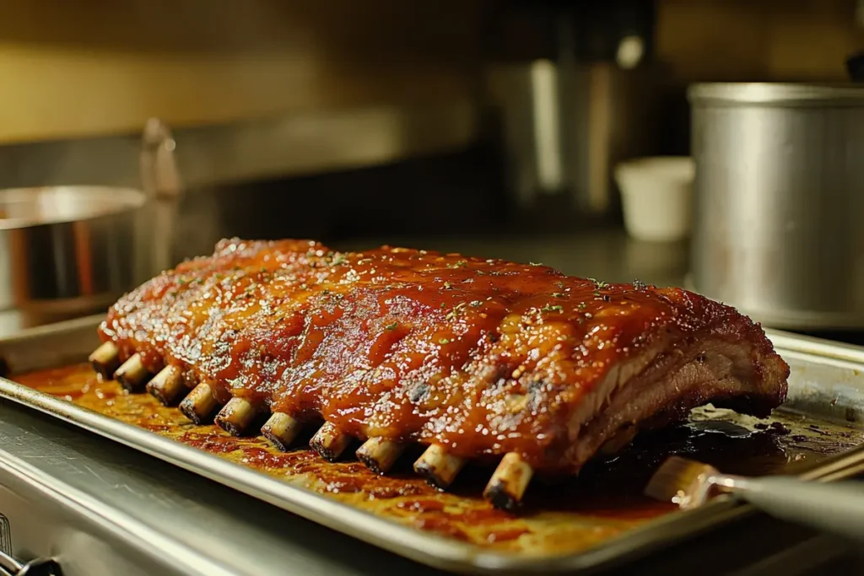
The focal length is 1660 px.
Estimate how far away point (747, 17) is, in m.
1.676
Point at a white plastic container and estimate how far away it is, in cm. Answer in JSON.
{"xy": [656, 196], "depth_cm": 148.5}
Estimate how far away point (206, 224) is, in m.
1.432
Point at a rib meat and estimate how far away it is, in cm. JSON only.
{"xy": [446, 348], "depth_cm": 73.2}
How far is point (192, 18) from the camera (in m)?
1.416
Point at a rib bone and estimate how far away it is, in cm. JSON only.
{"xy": [509, 481], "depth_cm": 68.3}
